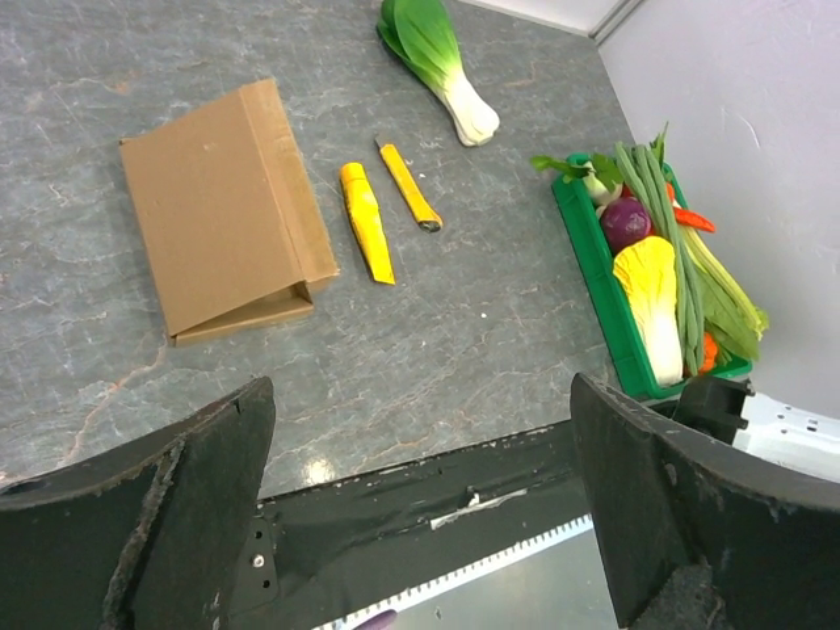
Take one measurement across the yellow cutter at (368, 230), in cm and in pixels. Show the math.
True size ≈ 14.6 cm
Endpoints: (352, 163), (381, 281)
Size in pixels = √((381 − 352)² + (281 − 163)²) = 122 px
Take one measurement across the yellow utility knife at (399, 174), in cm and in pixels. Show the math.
True size ≈ 14.8 cm
Endpoints: (375, 136), (436, 232)
Size in pixels = √((436 − 375)² + (232 − 136)²) = 114 px
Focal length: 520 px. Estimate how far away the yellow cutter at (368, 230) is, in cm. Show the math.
Depth = focal length × true size / size in pixels = 520 × 14.6 / 122 = 62.2 cm
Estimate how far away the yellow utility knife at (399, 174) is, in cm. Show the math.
Depth = focal length × true size / size in pixels = 520 × 14.8 / 114 = 67.5 cm
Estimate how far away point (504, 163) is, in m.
0.77
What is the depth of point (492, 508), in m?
0.56
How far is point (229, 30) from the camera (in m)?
0.62
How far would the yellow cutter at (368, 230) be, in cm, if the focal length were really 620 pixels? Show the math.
Depth = focal length × true size / size in pixels = 620 × 14.6 / 122 = 74.2 cm
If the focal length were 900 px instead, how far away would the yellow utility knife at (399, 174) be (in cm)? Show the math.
Depth = focal length × true size / size in pixels = 900 × 14.8 / 114 = 116.8 cm
